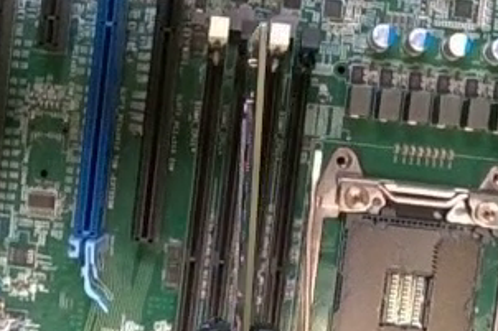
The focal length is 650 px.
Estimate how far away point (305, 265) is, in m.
0.228
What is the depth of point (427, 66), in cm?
23.1
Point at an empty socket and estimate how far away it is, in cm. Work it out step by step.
Position in the image: (418, 290)
Endpoints: (343, 291), (470, 308)
Apparent size = √((470 - 343)² + (308 - 291)²) = 128 px
Actual size ≈ 4.6 cm
Depth = focal length · actual size / apparent size = 650 · 4.6 / 128 = 23.4 cm
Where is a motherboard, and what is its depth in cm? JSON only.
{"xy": [40, 160], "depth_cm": 23.7}
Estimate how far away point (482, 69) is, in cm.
23.0
